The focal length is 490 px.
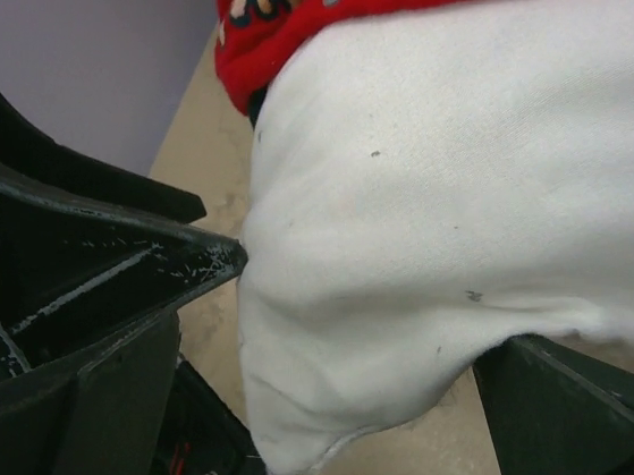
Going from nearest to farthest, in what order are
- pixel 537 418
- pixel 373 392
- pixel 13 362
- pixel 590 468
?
pixel 590 468
pixel 537 418
pixel 373 392
pixel 13 362

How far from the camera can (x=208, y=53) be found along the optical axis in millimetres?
634

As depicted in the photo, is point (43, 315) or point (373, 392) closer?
point (373, 392)

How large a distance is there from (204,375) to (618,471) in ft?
1.47

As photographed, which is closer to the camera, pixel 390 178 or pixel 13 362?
pixel 390 178

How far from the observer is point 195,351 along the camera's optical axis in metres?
0.50

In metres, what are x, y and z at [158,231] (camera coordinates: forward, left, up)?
(0.167, 0.054, 0.002)

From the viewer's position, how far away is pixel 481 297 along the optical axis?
11.4 centimetres

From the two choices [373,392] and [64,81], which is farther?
[64,81]

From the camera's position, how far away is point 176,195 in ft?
0.86

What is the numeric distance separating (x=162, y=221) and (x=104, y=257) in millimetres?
22

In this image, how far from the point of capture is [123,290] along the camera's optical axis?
0.556 ft

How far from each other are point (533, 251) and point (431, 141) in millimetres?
34

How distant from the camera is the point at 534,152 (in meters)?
0.11

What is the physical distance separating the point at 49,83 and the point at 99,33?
8.1 cm

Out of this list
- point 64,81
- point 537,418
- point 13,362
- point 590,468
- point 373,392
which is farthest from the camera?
point 64,81

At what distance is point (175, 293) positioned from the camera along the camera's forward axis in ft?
0.58

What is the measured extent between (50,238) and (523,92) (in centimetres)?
14.2

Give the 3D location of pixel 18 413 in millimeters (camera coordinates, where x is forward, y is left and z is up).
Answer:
(74, 45, -26)

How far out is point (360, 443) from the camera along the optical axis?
13.99 inches

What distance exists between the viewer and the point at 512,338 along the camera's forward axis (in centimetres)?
11.4

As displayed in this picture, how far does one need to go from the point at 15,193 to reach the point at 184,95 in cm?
53.9

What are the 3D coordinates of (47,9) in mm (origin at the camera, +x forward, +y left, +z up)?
(534, 292, 246)
